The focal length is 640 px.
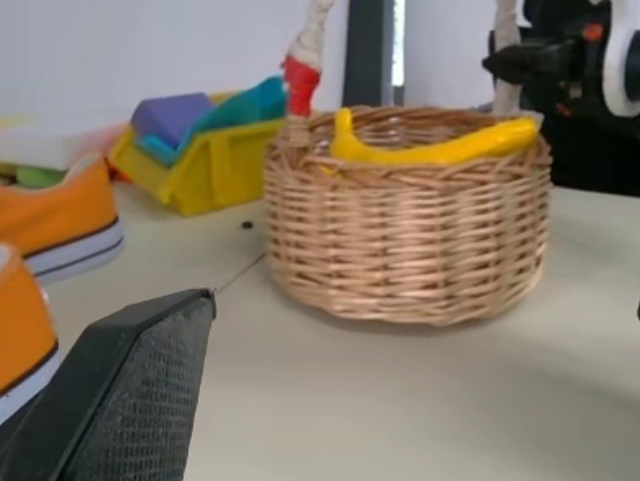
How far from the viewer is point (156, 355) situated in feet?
0.26

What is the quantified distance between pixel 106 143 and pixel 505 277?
1.532 feet

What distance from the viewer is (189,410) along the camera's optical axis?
0.09 meters

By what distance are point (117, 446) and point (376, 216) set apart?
12.24 inches

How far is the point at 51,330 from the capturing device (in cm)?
35.1

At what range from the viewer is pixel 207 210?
61.6 centimetres

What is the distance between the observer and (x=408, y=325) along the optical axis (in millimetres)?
408

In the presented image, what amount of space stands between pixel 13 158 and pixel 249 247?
28.7 centimetres

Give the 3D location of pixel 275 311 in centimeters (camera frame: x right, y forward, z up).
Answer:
(-2.9, 43.0, -4.7)

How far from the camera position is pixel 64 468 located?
0.06 m

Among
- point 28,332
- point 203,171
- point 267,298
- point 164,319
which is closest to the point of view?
point 164,319

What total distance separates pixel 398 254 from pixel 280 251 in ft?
0.28

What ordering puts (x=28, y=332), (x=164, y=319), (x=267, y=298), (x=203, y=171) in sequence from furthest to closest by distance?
(x=203, y=171)
(x=267, y=298)
(x=28, y=332)
(x=164, y=319)

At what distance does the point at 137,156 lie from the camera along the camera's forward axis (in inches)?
24.13

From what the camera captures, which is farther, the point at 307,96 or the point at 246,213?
the point at 246,213

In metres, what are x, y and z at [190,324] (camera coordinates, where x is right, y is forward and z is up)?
(-0.018, 0.090, -0.012)

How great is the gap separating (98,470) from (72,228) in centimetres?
44.2

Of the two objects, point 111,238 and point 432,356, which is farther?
point 111,238

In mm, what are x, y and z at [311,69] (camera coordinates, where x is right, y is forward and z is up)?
(-5, 399, 105)

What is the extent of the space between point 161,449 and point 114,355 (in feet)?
0.05

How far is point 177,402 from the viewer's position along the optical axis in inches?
3.29

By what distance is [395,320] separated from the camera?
390mm

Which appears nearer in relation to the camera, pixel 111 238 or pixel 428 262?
pixel 428 262
